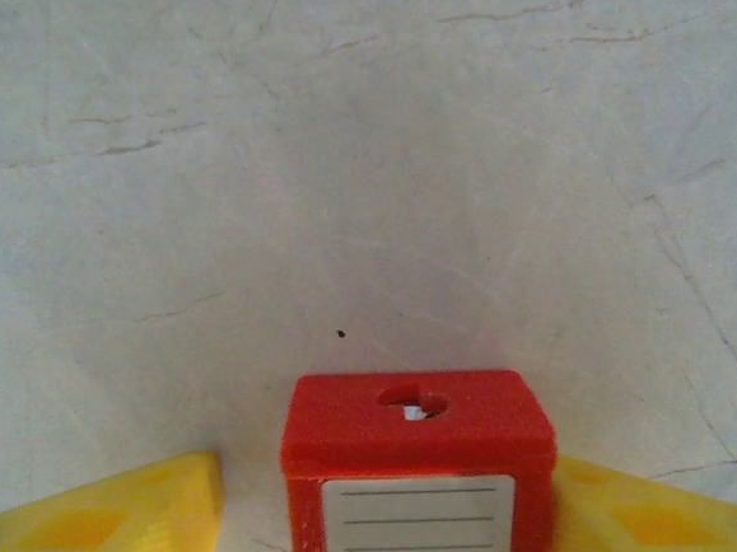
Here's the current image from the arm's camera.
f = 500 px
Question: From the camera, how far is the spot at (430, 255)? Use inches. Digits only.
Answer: 3.2

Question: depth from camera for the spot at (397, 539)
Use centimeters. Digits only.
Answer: 7.0

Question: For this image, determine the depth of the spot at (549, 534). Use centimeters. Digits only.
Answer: 7.4

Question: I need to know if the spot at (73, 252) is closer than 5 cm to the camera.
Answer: no

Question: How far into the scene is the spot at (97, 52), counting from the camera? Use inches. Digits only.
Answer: 2.8

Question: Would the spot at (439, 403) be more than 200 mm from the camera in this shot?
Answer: no

